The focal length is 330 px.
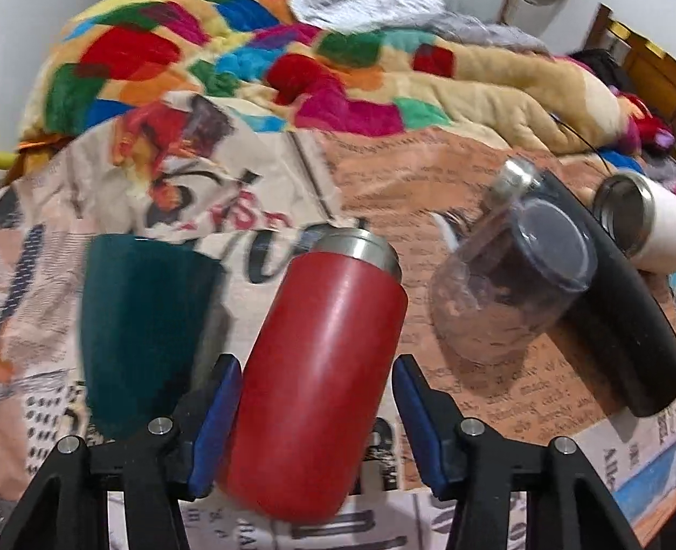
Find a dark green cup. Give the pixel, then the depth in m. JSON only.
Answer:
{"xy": [140, 319], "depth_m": 0.110}

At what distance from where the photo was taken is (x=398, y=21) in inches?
21.38

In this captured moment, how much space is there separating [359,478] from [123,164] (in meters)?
0.38

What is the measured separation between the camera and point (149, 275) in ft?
0.37

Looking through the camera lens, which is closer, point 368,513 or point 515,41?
point 368,513

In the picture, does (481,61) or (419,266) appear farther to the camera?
(481,61)

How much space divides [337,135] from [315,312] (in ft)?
1.01

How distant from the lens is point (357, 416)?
11.1 cm

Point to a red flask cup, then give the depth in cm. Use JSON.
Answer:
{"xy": [317, 367], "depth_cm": 11.0}

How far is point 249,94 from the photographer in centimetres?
45.4

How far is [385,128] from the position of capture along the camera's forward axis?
1.355 ft

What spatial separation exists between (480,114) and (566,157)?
195mm

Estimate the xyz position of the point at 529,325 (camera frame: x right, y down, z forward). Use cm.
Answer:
(9.2, 2.3, 13.8)

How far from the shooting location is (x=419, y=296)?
196 mm

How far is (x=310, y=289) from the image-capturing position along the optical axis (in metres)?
0.12

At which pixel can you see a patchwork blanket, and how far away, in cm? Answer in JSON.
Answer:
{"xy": [264, 55], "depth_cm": 48.2}

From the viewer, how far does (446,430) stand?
75mm

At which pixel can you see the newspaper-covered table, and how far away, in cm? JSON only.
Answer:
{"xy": [425, 201], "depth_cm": 35.6}

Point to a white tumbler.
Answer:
(657, 228)

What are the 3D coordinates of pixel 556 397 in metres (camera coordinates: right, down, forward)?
(0.145, 0.079, 0.173)

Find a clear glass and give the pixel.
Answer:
(506, 286)

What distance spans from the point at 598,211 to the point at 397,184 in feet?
0.71
